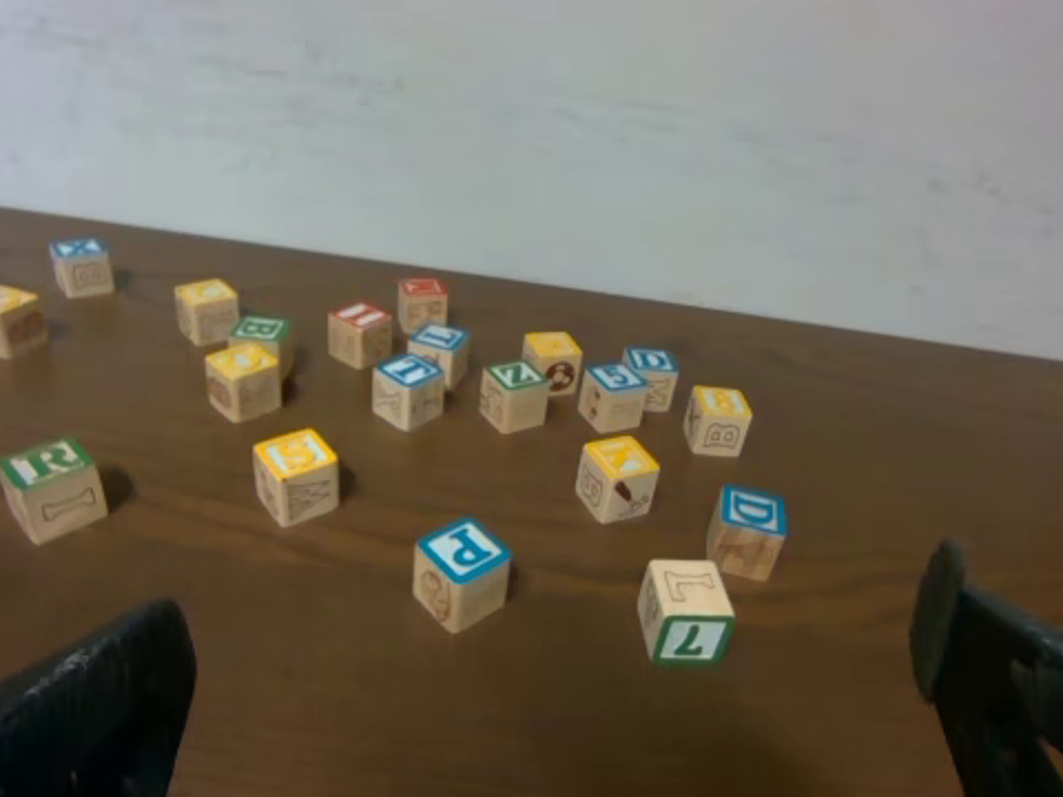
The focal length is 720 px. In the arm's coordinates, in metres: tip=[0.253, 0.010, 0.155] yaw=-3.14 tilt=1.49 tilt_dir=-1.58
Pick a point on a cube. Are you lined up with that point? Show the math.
Cube: pixel (683, 601)
Where the gripper would land if lowered straight down: below the picture
Gap right in the picture ≈ 0.069 m
Gap up in the picture ≈ 0.147 m
Picture right, in the arm's axes = (cos(yaw), sin(yaw)) = (cos(-3.14), sin(-3.14)) = (-1.000, -0.002)
Picture up, in the arm's axes = (-sin(yaw), cos(yaw)) = (0.002, -1.000)
Move = gap right · picture right + gap up · picture up = 0.069 · (-1.000, -0.002) + 0.147 · (0.002, -1.000) = (-0.069, -0.147) m
Goal = tip + move = (0.253, 0.010) + (-0.069, -0.147) = (0.184, -0.137) m
Distance to move = √((-0.069)² + (-0.147)²) = 0.162 m
Lined up (within 0.02 m)? 0.162 ≥ 0.02, so no
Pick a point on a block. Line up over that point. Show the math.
Block: pixel (461, 556)
Where the gripper would land if lowered straight down: below the picture
Gap right in the picture ≈ -0.022 m
Gap up in the picture ≈ 0.159 m
Picture right, in the arm's axes = (cos(yaw), sin(yaw)) = (cos(-3.14), sin(-3.14)) = (-1.000, -0.002)
Picture up, in the arm's axes = (-sin(yaw), cos(yaw)) = (0.002, -1.000)
Move = gap right · picture right + gap up · picture up = -0.022 · (-1.000, -0.002) + 0.159 · (0.002, -1.000) = (0.022, -0.159) m
Goal = tip + move = (0.253, 0.010) + (0.022, -0.159) = (0.275, -0.149) m
Distance to move = √(0.022² + (-0.159)²) = 0.161 m
Lined up to begin with (within 0.02 m)? 0.161 ≥ 0.02, so no
